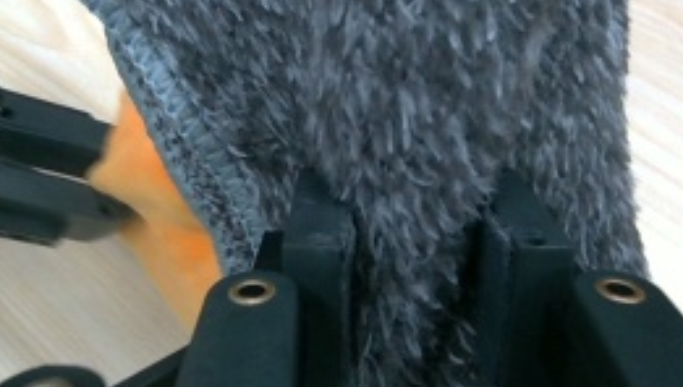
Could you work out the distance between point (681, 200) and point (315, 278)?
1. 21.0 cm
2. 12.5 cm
1.
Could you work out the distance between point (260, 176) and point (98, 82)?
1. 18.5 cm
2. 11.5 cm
1.
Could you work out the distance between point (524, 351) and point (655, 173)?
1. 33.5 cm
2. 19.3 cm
2.
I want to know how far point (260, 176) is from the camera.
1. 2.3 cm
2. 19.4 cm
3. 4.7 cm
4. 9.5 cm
4.
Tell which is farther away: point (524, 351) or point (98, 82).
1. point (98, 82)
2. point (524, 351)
1.
